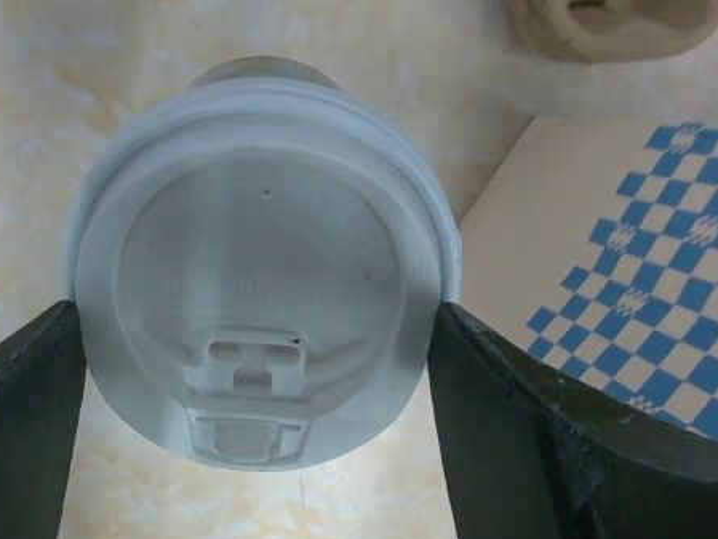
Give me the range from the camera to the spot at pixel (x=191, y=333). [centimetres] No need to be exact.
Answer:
I'd estimate 14 centimetres.
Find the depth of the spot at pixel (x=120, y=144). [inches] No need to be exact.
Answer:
5 inches, roughly.
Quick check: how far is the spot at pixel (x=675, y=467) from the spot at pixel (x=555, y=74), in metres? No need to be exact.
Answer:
~0.38 metres
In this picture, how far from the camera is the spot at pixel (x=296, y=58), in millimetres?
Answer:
Roughly 364 millimetres.
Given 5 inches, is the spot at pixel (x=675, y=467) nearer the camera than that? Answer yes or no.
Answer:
yes
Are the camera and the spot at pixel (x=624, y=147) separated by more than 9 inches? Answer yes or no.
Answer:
yes
